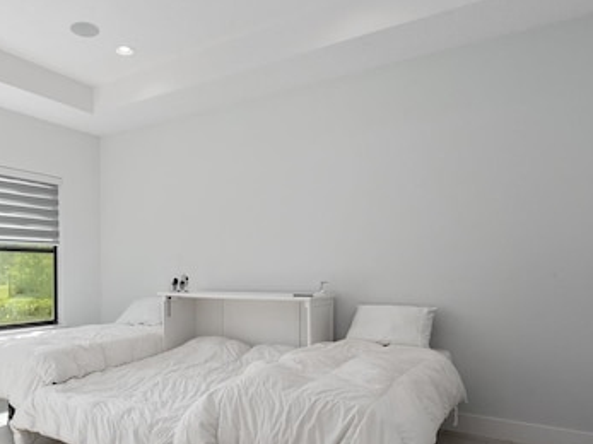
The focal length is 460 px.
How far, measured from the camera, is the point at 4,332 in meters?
3.88

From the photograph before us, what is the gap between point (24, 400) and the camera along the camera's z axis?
98.5 inches

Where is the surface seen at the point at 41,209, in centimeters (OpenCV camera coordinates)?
(-265, -14, 442)

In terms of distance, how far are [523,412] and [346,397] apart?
1825 millimetres

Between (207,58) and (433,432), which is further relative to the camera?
(207,58)

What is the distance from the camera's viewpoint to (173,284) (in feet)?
14.2

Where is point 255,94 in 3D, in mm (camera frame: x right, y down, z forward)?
(-393, -1089, 4127)

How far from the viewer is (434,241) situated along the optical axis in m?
3.43

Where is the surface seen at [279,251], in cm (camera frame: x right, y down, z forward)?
(-17, 27, 395)

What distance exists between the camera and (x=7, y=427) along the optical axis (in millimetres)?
2852

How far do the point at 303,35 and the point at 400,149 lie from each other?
42.3 inches

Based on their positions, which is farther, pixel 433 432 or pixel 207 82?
pixel 207 82

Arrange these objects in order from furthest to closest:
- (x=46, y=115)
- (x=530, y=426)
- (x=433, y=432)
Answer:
(x=46, y=115), (x=530, y=426), (x=433, y=432)

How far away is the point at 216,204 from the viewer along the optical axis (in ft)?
14.1

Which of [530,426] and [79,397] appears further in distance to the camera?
[530,426]

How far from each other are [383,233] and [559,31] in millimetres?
1609

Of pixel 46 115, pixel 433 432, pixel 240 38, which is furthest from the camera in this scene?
pixel 46 115

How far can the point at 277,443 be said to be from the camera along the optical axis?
72.2 inches

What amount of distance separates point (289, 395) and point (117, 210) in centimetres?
372

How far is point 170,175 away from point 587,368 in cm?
370

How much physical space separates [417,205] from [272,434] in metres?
2.15

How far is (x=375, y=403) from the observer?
1.84m

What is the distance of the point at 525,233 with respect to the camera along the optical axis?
322 cm
